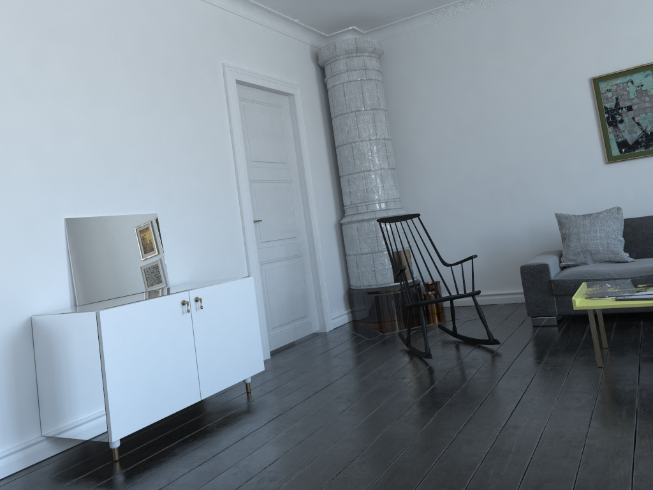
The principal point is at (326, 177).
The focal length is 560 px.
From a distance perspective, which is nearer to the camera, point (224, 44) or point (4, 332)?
point (4, 332)

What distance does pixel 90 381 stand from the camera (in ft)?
8.93

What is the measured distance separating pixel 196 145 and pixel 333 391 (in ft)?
6.77

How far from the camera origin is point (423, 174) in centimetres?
605

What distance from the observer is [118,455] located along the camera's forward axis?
274 cm

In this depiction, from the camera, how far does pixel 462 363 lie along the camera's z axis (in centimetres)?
360

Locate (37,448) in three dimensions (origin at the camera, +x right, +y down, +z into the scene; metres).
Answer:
(-1.48, 1.38, 2.87)

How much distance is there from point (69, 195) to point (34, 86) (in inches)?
25.6

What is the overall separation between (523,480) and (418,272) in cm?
411

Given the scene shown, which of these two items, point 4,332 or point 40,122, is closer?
point 4,332

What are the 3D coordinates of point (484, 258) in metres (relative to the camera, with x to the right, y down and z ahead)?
(1.61, 0.82, 5.72)

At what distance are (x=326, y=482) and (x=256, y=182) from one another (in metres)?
3.08

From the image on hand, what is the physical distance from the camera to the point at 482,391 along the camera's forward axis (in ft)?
9.84

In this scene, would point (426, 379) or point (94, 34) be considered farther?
point (94, 34)

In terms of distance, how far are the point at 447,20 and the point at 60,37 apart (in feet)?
12.9

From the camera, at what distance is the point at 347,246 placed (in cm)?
582

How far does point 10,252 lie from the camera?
294 cm

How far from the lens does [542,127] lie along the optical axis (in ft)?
17.9

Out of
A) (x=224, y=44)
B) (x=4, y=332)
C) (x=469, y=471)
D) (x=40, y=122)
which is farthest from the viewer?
(x=224, y=44)

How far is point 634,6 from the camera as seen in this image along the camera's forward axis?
5073mm

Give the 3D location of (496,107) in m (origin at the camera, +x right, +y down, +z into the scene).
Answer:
(1.72, -0.71, 5.68)

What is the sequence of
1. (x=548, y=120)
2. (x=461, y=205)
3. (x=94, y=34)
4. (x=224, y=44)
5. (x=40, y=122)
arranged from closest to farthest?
(x=40, y=122) < (x=94, y=34) < (x=224, y=44) < (x=548, y=120) < (x=461, y=205)

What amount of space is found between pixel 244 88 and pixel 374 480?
362cm
